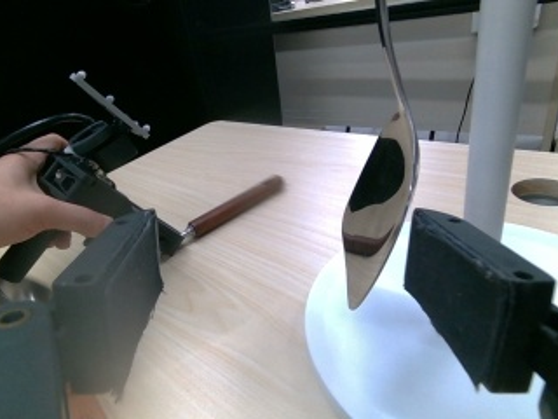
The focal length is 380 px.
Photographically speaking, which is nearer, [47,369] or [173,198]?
[47,369]

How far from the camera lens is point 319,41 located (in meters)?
1.53

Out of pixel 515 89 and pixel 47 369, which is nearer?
pixel 47 369

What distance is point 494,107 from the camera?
0.559 feet

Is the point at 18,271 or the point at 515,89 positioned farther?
the point at 18,271

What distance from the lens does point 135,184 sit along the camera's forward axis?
1.755 feet

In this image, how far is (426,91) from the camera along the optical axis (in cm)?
140.7

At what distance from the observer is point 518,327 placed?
2.82 inches

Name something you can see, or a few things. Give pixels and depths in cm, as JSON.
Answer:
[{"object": "spoon", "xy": [379, 198], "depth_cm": 19.4}]

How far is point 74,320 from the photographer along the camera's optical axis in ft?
0.21

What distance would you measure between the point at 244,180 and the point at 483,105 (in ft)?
1.10

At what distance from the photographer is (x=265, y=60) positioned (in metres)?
1.31

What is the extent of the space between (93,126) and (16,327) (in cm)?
27.8

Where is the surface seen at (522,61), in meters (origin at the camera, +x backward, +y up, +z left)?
(-0.161, 0.060, -0.099)

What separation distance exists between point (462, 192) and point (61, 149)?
0.36 m

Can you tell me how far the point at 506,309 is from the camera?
7.1 cm

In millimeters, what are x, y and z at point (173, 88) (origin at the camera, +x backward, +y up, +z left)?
(-1542, 504, 440)

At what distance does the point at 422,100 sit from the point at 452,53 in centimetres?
18.5
